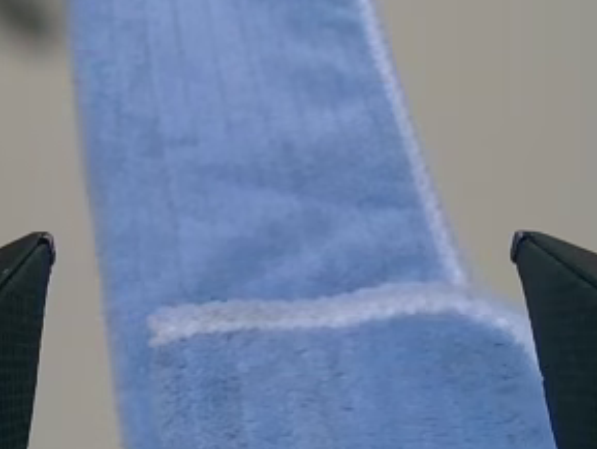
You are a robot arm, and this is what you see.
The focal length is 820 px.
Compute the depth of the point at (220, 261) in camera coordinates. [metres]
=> roughly 0.264 metres
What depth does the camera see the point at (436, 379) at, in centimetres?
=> roughly 25.3 centimetres
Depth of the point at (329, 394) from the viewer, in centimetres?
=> roughly 24.8 centimetres
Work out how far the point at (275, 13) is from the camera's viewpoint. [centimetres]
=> roughly 31.6 centimetres
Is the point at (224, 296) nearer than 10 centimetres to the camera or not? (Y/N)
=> N
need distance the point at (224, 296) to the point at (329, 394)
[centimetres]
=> roughly 4.4 centimetres
